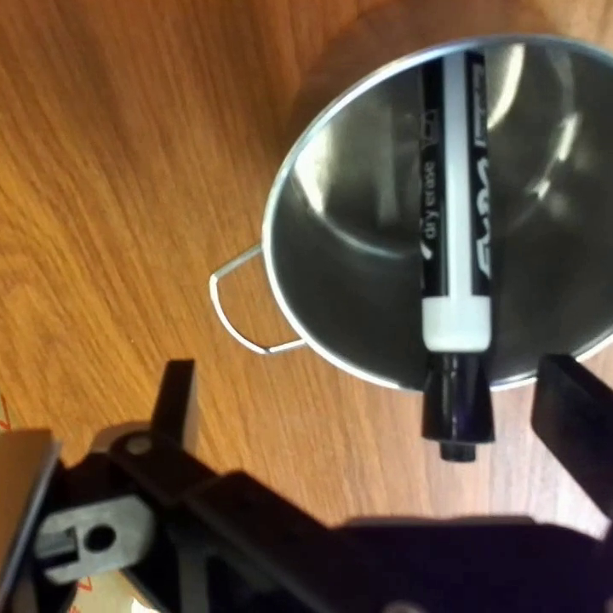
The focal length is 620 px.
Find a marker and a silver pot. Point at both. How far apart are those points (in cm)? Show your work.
Marker: pixel (458, 415), depth ≈ 16.1 cm
Silver pot: pixel (598, 194), depth ≈ 17.2 cm
Gap in the image plane ≈ 7.2 cm
Depth gap = 17.2 - 16.1 = 1.1 cm
Straight-line distance = sqrt(gap in the image plane^2 + depth gap^2) = sqrt(7.2^2 + 1.1^2) = 7.3 cm
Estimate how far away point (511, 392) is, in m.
0.271
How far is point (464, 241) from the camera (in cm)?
16.2
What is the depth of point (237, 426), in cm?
29.8
